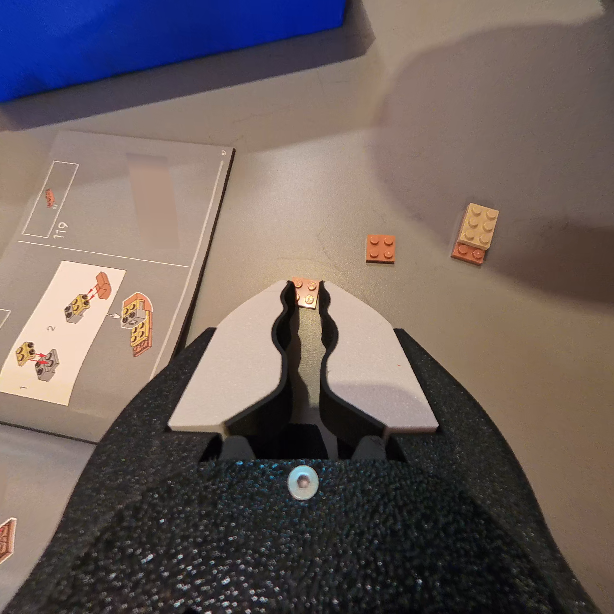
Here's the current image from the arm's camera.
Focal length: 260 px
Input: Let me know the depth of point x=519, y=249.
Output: Roughly 0.147 meters from the viewpoint.
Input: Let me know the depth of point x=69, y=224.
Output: Roughly 0.163 meters from the viewpoint.
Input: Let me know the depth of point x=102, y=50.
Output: Roughly 0.169 meters from the viewpoint.
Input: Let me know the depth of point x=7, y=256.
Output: Roughly 0.159 meters from the viewpoint.
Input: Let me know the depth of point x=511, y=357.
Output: Roughly 0.135 meters from the viewpoint.
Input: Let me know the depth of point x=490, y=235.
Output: Roughly 0.144 meters from the viewpoint.
